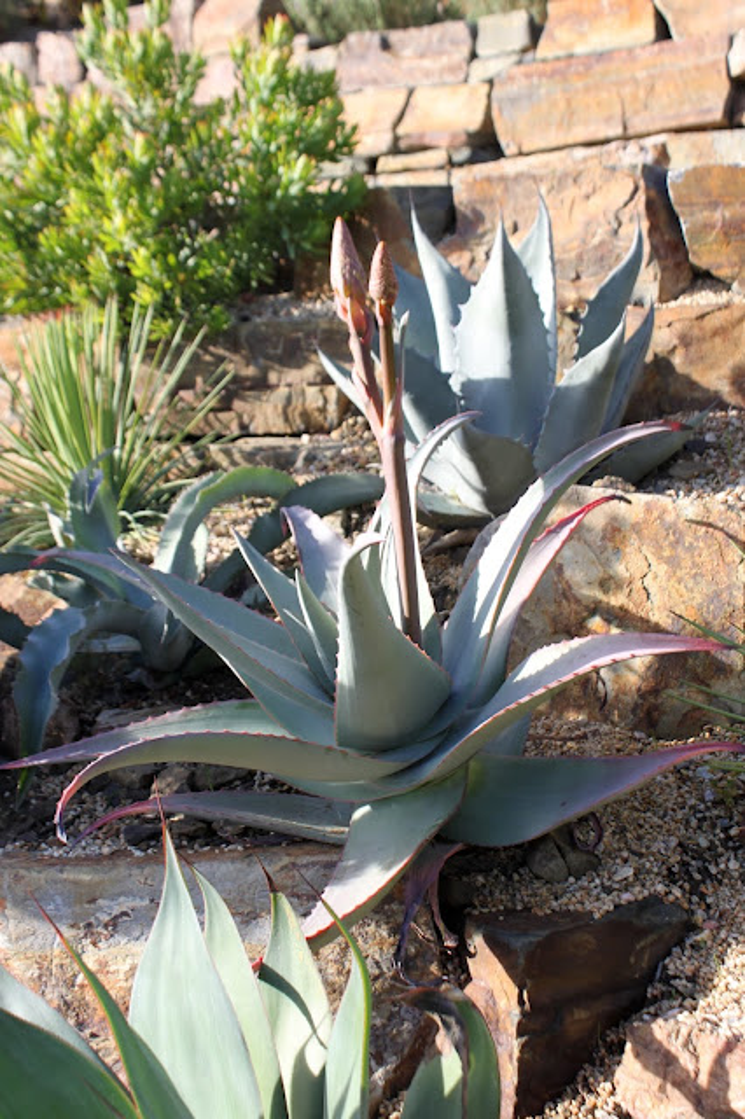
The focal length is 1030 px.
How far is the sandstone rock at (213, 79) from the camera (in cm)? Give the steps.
Edges: (215, 56), (214, 100)
Physical size ≈ 23.8 cm
Apparent size = √((215 − 214)² + (100 − 56)²) = 44 px
Depth = focal length × physical size ÷ apparent size = 1030 × 23.8 ÷ 44 = 557.1 cm
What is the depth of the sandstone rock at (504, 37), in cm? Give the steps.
Edges: (476, 34), (533, 34)
Physical size ≈ 26.7 cm
Apparent size = 533 − 476 = 57 px
Depth = focal length × physical size ÷ apparent size = 1030 × 26.7 ÷ 57 = 482.5 cm
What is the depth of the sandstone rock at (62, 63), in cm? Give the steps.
Edges: (65, 32), (65, 89)
Physical size ≈ 35.2 cm
Apparent size = 89 − 32 = 57 px
Depth = focal length × physical size ÷ apparent size = 1030 × 35.2 ÷ 57 = 636.1 cm
